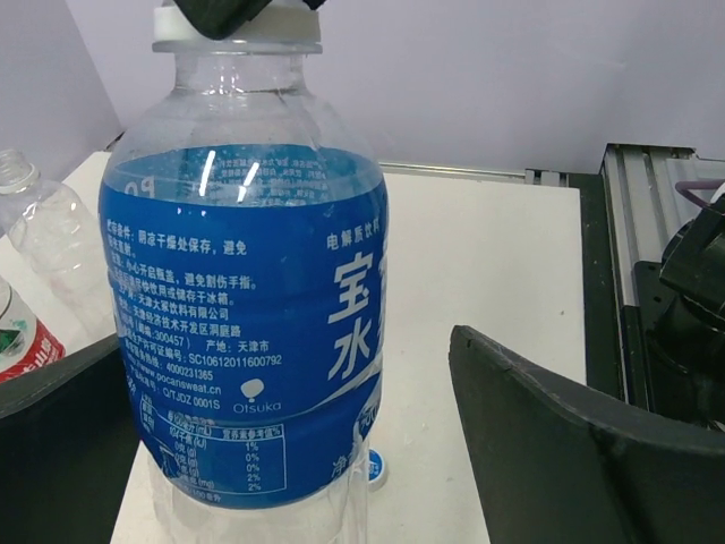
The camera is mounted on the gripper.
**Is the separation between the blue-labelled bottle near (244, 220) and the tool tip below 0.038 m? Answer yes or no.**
no

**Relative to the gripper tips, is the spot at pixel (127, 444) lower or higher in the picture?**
lower

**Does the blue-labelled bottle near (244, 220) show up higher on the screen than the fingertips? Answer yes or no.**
yes

